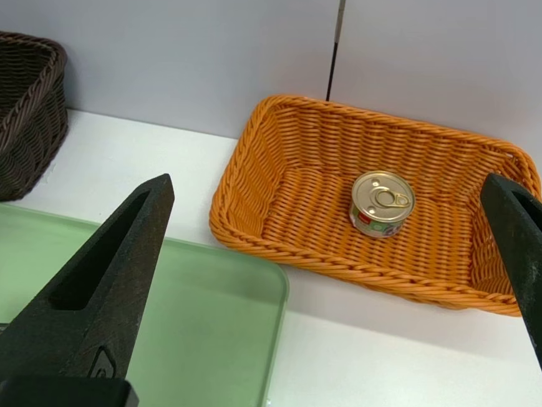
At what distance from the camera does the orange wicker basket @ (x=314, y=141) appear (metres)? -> 0.471 m
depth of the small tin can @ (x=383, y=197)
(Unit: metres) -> 0.430 m
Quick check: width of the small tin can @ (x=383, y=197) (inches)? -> 2.5 in
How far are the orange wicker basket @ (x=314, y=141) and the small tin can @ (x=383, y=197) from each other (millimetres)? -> 105 mm
